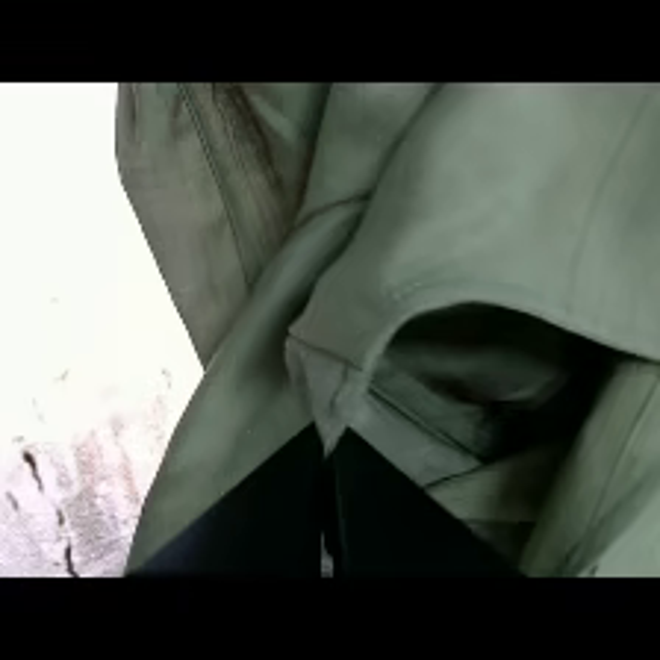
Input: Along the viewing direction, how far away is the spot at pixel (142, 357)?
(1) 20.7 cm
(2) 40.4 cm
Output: 1
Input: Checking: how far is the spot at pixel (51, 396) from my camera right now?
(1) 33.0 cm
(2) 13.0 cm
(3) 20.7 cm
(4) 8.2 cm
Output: 3
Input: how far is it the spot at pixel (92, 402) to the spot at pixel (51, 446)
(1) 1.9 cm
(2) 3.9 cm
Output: 1
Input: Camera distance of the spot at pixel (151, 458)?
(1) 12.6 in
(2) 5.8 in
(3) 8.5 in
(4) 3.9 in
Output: 3
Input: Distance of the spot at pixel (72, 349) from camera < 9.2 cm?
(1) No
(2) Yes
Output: 1
